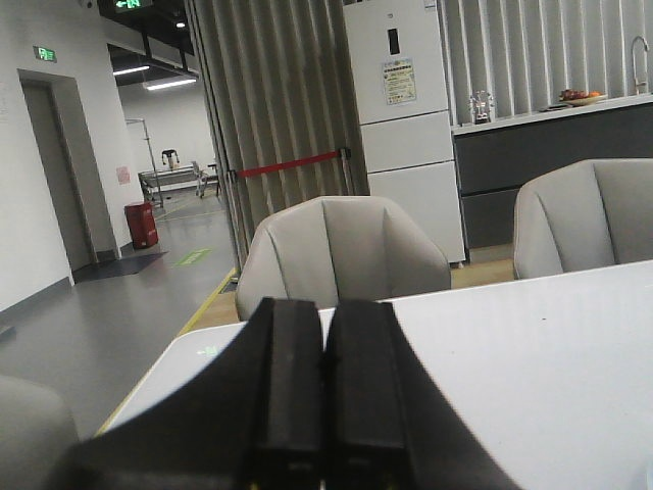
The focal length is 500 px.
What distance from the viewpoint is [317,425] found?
0.080 metres

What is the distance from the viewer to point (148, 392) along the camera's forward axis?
0.740 m

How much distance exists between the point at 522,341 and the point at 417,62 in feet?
8.877

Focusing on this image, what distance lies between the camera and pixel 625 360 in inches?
23.71

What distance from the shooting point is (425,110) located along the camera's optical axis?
3188mm

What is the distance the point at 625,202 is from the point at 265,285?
0.805 meters

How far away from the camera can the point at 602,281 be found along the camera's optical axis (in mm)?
850

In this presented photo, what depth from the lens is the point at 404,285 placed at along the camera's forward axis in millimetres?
1159

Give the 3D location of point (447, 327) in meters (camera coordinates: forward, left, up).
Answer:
(0.776, -0.186, -0.162)

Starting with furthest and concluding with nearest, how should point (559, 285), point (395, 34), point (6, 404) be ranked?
point (395, 34) → point (559, 285) → point (6, 404)

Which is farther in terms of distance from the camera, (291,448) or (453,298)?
(453,298)

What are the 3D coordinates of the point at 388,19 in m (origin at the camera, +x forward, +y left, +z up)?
(3.076, -0.372, 1.237)

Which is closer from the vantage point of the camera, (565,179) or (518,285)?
(518,285)

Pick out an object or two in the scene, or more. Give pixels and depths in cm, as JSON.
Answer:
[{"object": "grey chair", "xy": [342, 256], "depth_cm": 122.4}]

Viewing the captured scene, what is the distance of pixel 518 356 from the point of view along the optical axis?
0.654 metres

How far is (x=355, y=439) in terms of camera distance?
0.241ft

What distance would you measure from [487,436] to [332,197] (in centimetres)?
83.3

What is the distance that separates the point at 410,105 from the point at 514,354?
106.35 inches
